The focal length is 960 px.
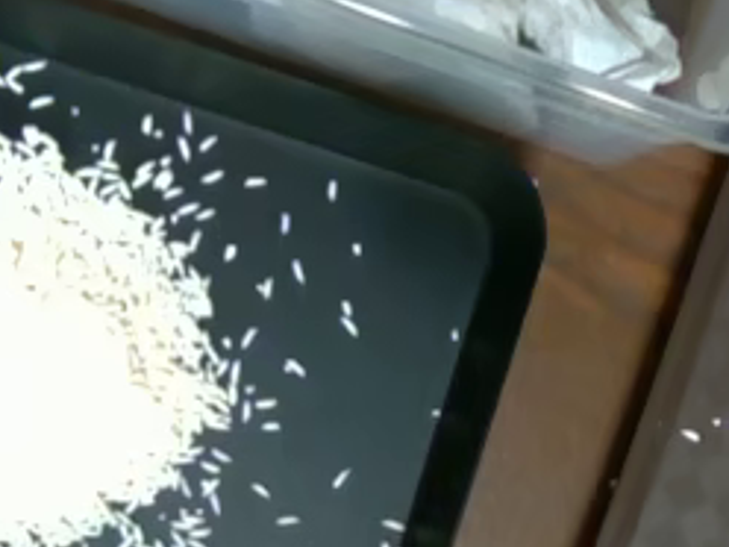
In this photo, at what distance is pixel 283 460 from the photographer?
0.292 metres

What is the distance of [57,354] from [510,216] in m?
0.139

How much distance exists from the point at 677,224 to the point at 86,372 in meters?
0.185

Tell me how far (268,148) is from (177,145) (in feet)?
0.087

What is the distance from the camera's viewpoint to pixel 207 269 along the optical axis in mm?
295

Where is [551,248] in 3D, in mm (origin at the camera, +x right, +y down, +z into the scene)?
(59, -8, 296)

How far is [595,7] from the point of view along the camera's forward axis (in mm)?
274

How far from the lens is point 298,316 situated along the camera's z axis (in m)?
0.294

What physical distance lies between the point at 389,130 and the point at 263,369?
80 mm

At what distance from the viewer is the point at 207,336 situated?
0.963 ft

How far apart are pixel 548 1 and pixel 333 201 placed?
0.282 feet

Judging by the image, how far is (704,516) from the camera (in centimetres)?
28.8

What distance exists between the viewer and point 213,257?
295mm

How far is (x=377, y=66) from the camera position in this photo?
0.888ft

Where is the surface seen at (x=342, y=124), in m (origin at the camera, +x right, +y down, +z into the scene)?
(-0.005, -0.043, 0.289)

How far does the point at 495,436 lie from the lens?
0.964 feet

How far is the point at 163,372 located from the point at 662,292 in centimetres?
15.5

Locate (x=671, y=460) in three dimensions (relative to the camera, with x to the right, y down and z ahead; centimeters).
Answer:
(9.7, 5.9, 28.9)
